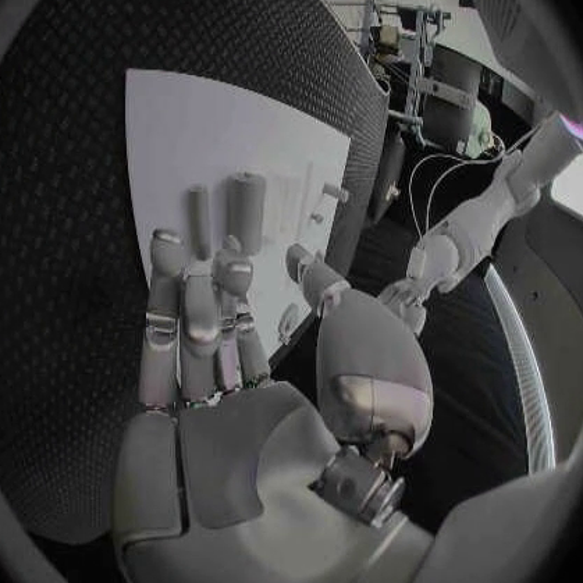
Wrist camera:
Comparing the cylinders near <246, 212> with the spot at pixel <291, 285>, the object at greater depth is the spot at pixel <291, 285>.
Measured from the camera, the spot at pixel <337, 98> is 9.6 inches away.
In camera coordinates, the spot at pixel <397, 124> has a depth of 42.2 inches.
